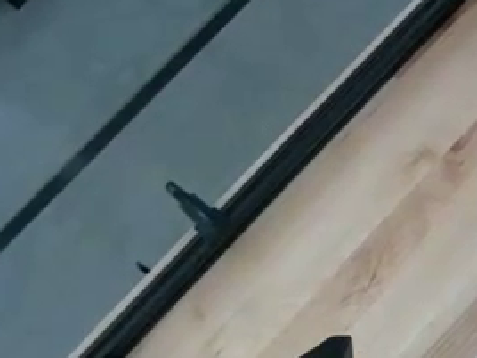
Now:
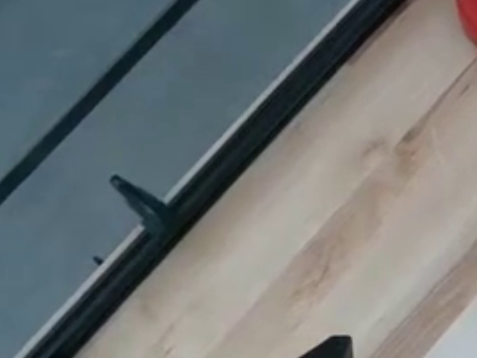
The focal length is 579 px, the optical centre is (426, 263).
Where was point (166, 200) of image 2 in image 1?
[218, 206]
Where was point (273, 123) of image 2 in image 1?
[323, 133]
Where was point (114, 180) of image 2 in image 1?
[169, 186]
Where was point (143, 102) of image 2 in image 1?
[178, 115]
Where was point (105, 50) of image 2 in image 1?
[143, 65]
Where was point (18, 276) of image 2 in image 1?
[54, 283]
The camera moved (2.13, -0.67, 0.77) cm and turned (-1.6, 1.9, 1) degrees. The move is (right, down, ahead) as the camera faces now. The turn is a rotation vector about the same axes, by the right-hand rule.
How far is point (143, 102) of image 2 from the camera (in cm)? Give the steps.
Match in image 1: (178, 115)
Lens distortion: small
Without the rotation = (178, 115) rotated by (1.6, -1.9, -1) degrees = (150, 100)
Shift in x = 150 - 143 = 7 px, too small to triangulate
Depth by eye: about 164.9 cm
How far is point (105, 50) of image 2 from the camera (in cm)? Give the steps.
Match in image 1: (143, 65)
Lens distortion: small
Without the rotation = (143, 65) rotated by (1.6, -1.9, -1) degrees = (112, 48)
Shift in x = 112 - 105 = 7 px, too small to triangulate
Depth by eye: about 175.1 cm
